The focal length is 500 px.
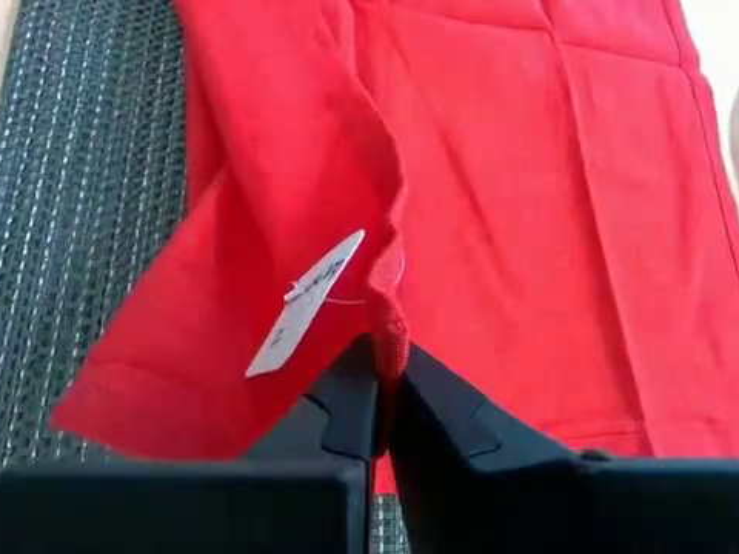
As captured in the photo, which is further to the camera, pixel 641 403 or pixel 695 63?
pixel 695 63

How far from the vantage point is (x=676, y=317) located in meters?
0.246

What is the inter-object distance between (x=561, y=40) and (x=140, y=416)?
0.914ft

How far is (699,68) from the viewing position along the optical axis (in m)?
0.308

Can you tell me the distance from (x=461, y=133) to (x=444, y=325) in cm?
9.5

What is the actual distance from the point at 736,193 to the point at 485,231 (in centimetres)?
17.3

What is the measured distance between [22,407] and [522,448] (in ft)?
0.546

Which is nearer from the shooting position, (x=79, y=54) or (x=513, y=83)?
(x=79, y=54)

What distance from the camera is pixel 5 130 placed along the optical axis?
0.182m

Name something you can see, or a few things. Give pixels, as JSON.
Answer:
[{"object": "white tag", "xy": [305, 302]}]

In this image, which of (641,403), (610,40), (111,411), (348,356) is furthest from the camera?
(610,40)

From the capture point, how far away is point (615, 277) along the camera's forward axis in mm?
241

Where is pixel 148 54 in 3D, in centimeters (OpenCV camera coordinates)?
(-9.5, -9.5, 20.9)

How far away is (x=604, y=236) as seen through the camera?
9.71 inches

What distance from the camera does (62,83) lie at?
0.637 feet

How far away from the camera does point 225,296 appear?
7.08 inches

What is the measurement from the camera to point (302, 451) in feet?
0.196

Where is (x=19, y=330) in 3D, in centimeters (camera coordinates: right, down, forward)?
(-12.1, 1.8, 16.5)
